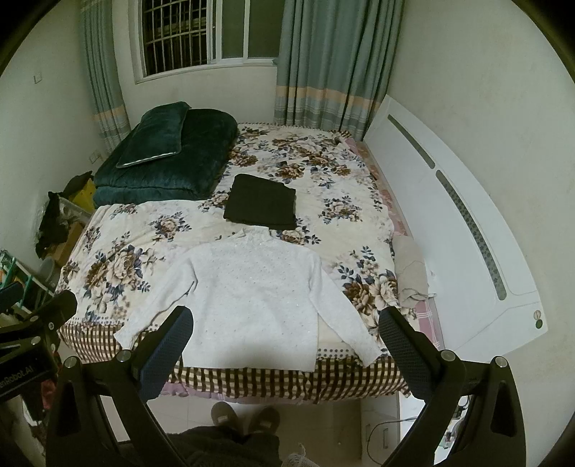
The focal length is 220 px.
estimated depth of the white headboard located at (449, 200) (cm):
76.4
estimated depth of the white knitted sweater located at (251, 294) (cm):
74.6
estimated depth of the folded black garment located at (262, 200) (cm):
94.3
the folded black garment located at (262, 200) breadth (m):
0.303
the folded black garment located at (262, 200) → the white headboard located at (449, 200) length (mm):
843
